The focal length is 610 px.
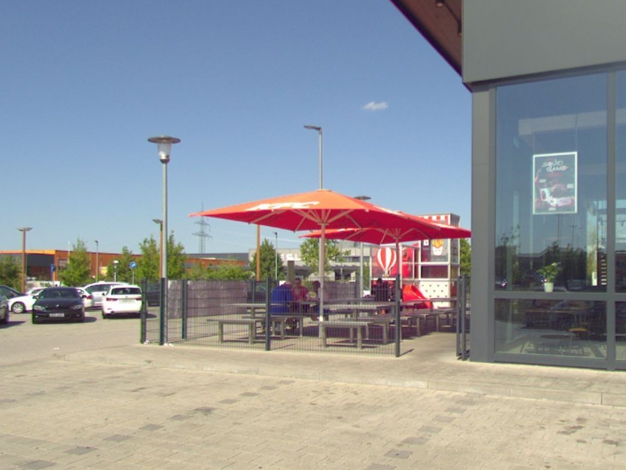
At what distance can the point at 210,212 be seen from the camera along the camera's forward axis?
12262 millimetres

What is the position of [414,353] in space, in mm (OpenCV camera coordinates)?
(1726, 1942, 10054)

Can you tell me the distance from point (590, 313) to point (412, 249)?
8461 millimetres

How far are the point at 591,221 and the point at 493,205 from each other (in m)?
1.37

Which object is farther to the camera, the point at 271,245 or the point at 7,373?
the point at 271,245

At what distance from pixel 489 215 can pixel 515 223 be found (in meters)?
0.40

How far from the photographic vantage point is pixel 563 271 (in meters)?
8.25

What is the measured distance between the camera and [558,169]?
8342mm

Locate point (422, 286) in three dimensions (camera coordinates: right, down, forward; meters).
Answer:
(4.17, 1.92, 22.53)

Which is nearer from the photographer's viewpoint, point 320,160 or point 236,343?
point 236,343

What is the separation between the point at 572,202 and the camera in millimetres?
8239

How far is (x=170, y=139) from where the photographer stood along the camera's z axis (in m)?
12.6

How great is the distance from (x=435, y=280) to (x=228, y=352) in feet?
47.5

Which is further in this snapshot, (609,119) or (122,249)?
(122,249)

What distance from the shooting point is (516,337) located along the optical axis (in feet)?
27.8

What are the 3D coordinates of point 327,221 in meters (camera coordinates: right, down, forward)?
(0.35, -0.28, 13.10)

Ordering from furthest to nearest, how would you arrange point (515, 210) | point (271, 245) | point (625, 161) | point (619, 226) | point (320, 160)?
point (271, 245) → point (320, 160) → point (625, 161) → point (515, 210) → point (619, 226)

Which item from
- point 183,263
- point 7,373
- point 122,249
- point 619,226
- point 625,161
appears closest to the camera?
point 619,226

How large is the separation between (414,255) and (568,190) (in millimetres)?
13873

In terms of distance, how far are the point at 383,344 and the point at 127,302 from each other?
57.2ft

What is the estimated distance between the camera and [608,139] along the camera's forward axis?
26.3 ft

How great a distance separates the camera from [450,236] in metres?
17.7

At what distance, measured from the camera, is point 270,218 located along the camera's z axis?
1409 cm
